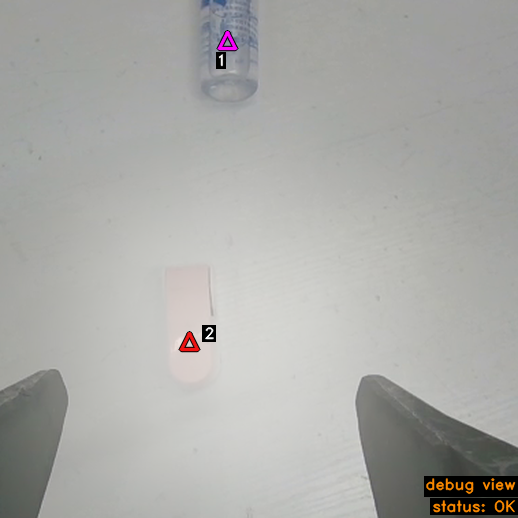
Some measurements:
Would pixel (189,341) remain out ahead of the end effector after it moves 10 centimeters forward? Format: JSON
{"value": false}

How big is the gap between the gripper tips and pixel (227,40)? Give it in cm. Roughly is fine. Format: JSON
{"value_cm": 22}

